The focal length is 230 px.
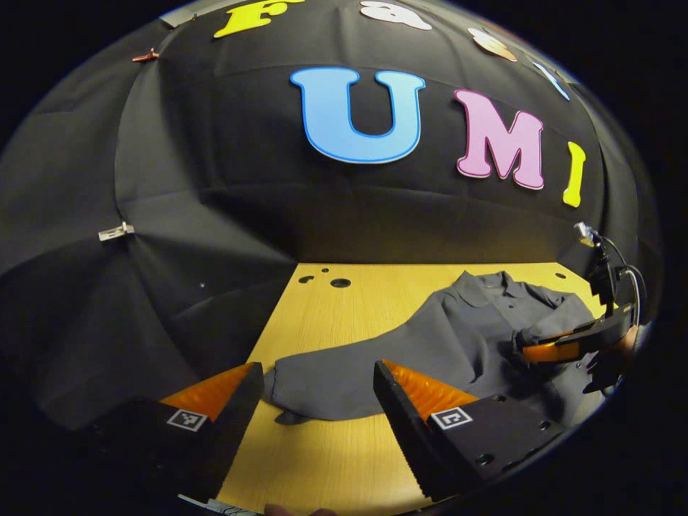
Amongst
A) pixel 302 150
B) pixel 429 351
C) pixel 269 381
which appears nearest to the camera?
pixel 269 381

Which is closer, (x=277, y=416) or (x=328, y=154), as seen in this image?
(x=277, y=416)

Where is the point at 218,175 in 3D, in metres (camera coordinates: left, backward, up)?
(0.322, -0.501, 0.249)

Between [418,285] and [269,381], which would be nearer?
[269,381]

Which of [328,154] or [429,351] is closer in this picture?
[429,351]

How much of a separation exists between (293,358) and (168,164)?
0.603 m

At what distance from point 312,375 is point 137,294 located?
49.6cm

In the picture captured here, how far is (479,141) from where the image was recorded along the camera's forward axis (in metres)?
0.470

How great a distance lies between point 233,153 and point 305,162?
7.41 inches

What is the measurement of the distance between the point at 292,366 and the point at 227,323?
421 mm

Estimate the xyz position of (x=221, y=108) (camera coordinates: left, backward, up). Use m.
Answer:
(0.291, -0.401, 0.438)

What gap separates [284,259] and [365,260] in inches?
9.78

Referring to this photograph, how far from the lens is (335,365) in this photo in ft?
1.030

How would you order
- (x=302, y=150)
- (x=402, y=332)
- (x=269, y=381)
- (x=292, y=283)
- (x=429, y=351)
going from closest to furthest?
(x=269, y=381) → (x=429, y=351) → (x=402, y=332) → (x=302, y=150) → (x=292, y=283)

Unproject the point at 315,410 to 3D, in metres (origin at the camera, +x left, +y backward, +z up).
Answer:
(0.029, -0.228, -0.217)

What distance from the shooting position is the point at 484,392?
0.756ft

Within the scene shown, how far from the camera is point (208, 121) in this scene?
41.4cm

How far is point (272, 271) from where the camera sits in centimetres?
67.8

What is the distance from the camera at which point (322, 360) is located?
321mm

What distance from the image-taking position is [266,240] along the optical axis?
25.00 inches

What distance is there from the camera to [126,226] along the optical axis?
0.362m

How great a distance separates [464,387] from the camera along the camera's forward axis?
24.9 centimetres

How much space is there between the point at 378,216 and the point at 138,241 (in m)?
0.646
